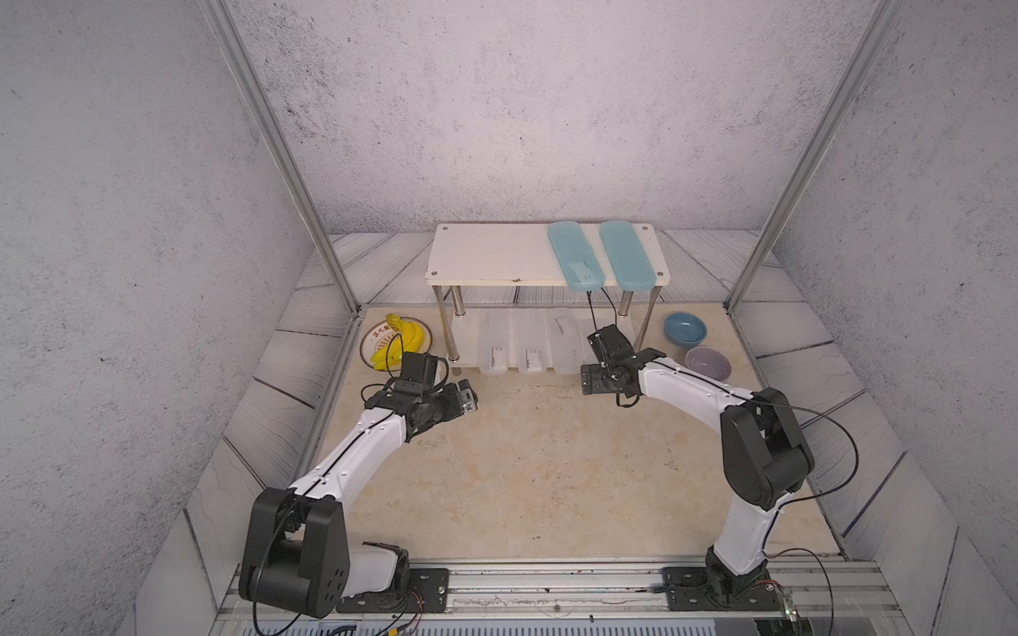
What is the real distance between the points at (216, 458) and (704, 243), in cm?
121.8
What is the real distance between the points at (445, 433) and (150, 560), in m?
0.531
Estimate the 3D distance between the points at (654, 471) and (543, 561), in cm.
31.2
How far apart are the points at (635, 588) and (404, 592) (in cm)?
42.4
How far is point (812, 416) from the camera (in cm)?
94.7
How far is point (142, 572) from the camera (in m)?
0.578
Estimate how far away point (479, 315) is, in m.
1.117
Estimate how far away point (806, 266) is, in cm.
95.5
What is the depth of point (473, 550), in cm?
80.4
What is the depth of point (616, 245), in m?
0.869
